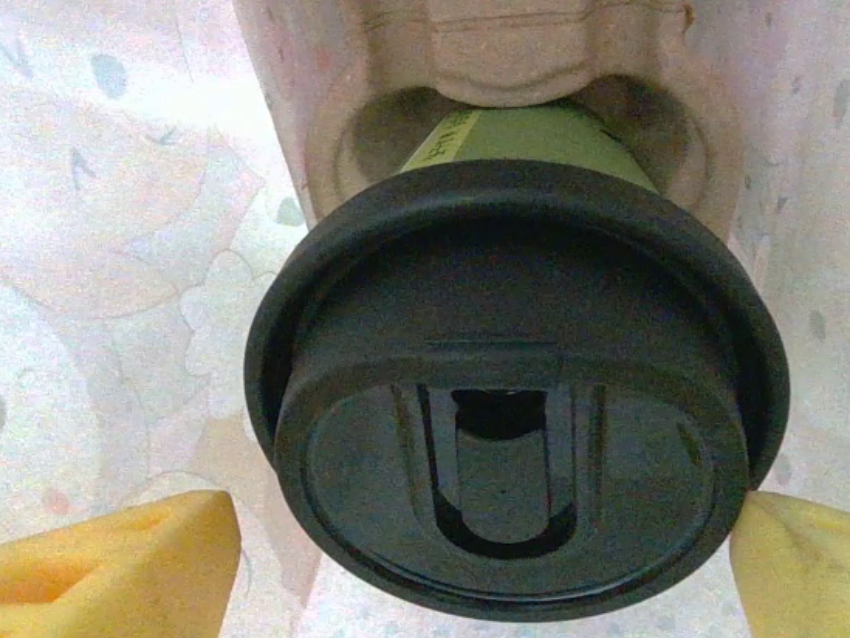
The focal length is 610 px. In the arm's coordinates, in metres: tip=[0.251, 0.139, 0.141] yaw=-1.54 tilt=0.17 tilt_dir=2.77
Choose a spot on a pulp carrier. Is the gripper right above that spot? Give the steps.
Pulp carrier: pixel (496, 27)
Going straight down, the gripper lands at: (486, 520)
Error right in the image ~ -0.004 m
Error up in the image ~ 0.055 m
Image right, in the arm's axes = (cos(yaw), sin(yaw)) = (cos(-1.54), sin(-1.54)) = (0.031, -1.000)
Image up, in the arm's axes = (-sin(yaw), cos(yaw)) = (1.000, 0.031)
Move = error right * image right + error up * image up = -0.004 * (0.031, -1.000) + 0.055 * (1.000, 0.031) = (0.055, 0.006) m
Target = tip + move = (0.251, 0.139) + (0.055, 0.006) = (0.306, 0.145) m
Length of the move = sqrt(0.055**2 + 0.006**2) = 0.055 m
Lined up (within 0.02 m)? 0.055 >= 0.02, so no
